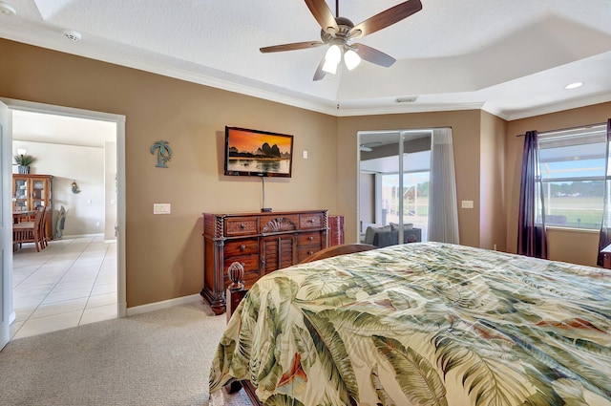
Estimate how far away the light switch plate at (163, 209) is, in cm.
312.1
